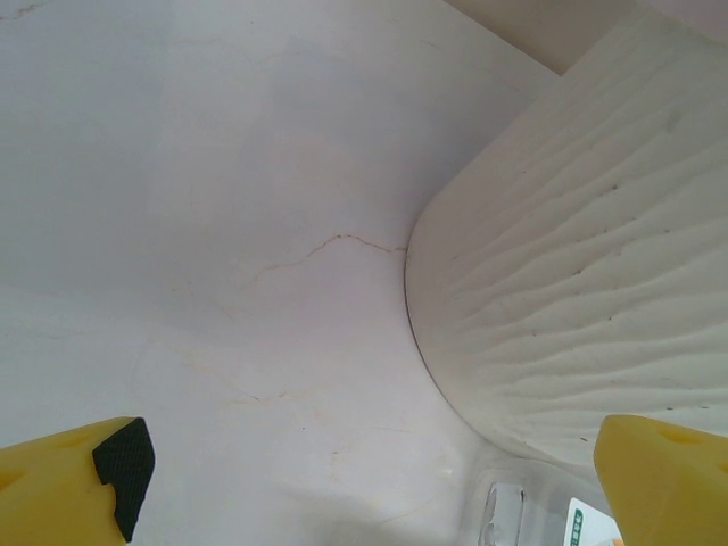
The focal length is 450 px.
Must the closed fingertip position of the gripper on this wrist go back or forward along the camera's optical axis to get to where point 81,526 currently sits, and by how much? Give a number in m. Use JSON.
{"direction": "back", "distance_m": 0.021}

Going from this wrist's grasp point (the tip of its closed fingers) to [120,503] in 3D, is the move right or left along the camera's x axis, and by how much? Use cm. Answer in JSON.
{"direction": "left", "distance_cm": 4.8}

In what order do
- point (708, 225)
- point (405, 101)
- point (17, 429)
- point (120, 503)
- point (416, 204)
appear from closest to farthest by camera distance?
point (120, 503)
point (708, 225)
point (17, 429)
point (416, 204)
point (405, 101)

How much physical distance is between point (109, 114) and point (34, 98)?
3.4 centimetres

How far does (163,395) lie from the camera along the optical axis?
209mm

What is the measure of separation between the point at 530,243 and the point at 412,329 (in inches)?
4.22

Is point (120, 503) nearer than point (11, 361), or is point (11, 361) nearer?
point (120, 503)

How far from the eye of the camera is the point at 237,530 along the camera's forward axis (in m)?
0.204

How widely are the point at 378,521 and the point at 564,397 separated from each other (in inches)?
4.64

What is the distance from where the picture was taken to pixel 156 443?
202mm

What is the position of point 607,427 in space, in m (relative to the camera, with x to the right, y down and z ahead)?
(0.050, 0.032, 0.091)

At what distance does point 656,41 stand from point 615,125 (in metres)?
0.029

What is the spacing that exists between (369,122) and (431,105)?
7.2 centimetres

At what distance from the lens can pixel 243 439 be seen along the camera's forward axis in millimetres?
219

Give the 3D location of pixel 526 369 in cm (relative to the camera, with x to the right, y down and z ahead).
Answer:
(7.5, 4.5, 20.7)

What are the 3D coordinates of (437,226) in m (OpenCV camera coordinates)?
(0.045, -0.028, 0.278)

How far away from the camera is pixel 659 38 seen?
15.2 centimetres

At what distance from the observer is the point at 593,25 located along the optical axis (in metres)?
0.443

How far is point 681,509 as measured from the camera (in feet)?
0.231

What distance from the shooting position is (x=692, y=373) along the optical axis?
0.148 meters

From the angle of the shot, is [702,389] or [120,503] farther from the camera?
[702,389]

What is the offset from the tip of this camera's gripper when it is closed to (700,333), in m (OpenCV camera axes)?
(0.105, -0.015, 0.047)

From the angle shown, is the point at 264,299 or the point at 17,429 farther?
the point at 264,299

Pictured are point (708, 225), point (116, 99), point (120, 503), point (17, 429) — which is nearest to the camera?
point (120, 503)

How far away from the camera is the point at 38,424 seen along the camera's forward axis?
0.184 metres

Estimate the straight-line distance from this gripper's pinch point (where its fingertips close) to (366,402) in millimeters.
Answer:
167

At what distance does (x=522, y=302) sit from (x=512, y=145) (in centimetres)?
8.1
